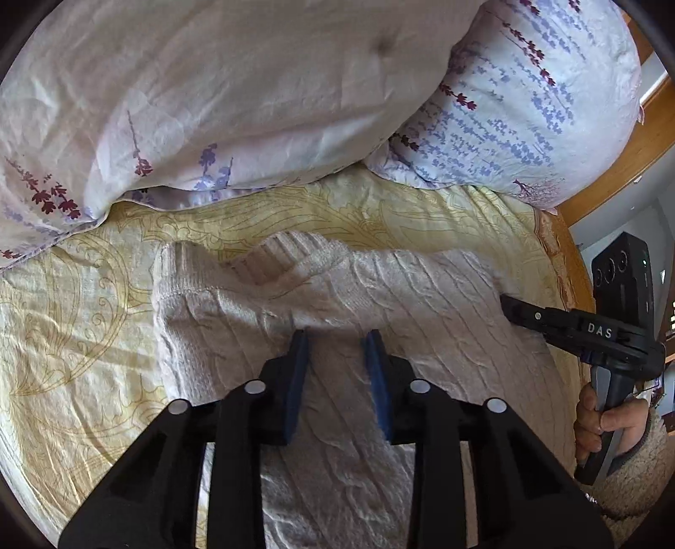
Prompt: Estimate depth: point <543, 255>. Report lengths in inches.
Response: 11.6 in

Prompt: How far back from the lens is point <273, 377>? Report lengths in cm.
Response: 8.5 cm

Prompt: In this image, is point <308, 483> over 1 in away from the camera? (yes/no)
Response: yes

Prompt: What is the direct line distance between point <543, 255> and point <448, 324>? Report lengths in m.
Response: 0.301 m

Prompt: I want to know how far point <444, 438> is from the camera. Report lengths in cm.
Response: 5.8 cm

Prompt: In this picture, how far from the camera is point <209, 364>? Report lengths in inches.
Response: 3.3 in

